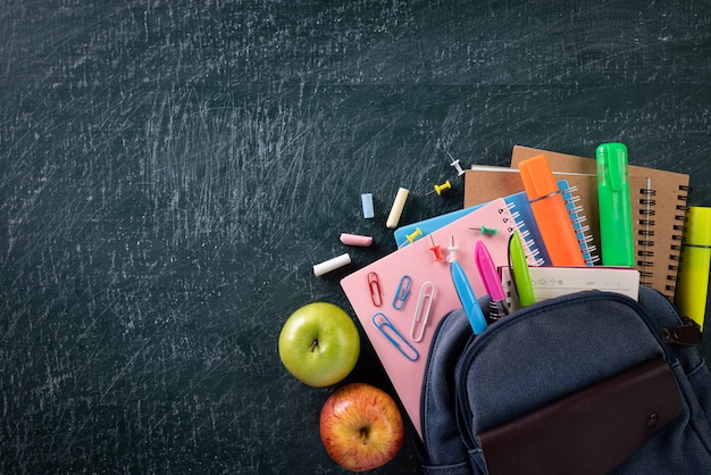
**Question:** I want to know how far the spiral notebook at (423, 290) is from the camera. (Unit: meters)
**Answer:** Roughly 0.653 meters.

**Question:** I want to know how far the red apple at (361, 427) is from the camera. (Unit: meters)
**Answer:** Roughly 0.628 meters.

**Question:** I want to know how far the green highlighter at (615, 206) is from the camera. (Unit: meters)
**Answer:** Roughly 0.655 meters.

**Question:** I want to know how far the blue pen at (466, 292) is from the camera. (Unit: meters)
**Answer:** Roughly 0.592 meters.

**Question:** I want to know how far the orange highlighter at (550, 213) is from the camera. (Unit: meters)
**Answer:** Roughly 0.652 meters.

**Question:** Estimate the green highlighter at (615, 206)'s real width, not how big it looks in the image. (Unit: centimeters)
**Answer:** Around 2.7 centimeters, I'd say.

